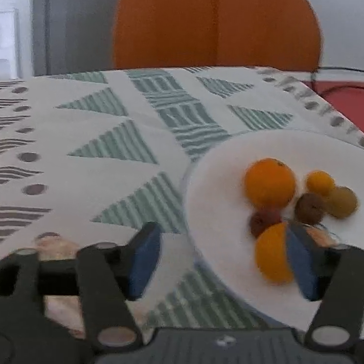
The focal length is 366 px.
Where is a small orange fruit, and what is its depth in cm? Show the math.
Pixel: (320, 182)
Edge pixels: (305, 178), (334, 188)
Span in pixels = sqrt((334 - 305)^2 + (188 - 178)^2) = 31 px
Physical span ≈ 2.6 cm
Distance from the camera = focal length * physical span / span in pixels = 366 * 2.6 / 31 = 30.7 cm
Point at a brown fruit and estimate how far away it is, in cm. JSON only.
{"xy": [309, 207], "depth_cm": 26.9}
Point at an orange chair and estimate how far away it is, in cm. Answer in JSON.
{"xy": [216, 8], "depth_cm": 75.8}
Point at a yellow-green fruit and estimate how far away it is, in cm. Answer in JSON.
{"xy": [342, 202], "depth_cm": 28.5}
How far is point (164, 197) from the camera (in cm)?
28.3
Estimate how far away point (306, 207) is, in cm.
27.0
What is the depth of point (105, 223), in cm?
24.5
